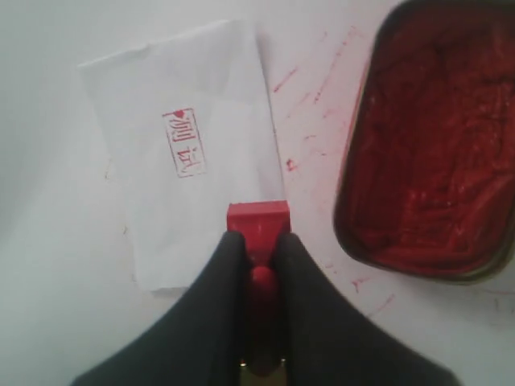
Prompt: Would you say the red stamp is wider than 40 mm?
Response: no

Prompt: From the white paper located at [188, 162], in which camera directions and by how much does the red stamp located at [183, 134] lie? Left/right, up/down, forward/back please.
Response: left by 3 mm, up by 16 mm, back by 3 mm

